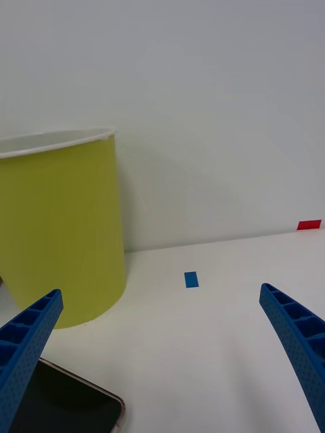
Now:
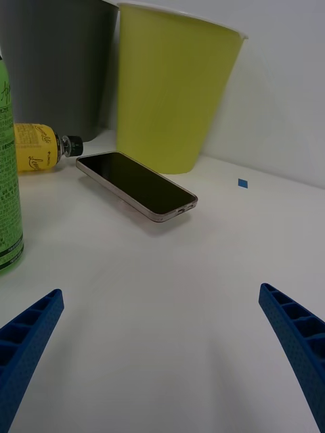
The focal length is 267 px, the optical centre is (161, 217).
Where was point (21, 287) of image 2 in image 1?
out of view
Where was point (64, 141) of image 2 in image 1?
out of view
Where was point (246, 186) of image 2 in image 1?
[195, 283]
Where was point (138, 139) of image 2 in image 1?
[35, 297]
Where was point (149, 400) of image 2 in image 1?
out of view
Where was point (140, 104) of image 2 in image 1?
[15, 262]
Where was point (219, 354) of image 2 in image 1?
out of view
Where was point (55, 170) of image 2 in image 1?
out of view
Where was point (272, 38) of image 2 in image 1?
[152, 110]
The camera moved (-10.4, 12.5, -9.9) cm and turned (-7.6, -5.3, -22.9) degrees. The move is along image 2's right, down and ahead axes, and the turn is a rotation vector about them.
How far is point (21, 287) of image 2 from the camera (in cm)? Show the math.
Same point in image 1: out of view, so can't triangulate
Estimated depth ≈ 21.7 cm
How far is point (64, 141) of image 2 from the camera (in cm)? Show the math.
Same point in image 1: out of view, so can't triangulate
Estimated depth ≈ 38.7 cm
